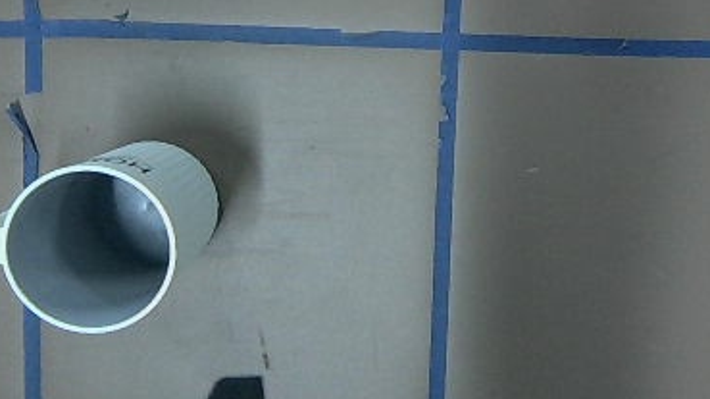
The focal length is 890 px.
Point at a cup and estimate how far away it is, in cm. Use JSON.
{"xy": [91, 243], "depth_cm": 51.2}
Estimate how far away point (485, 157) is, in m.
0.527
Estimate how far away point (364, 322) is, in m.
0.535
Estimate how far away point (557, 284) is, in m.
0.534
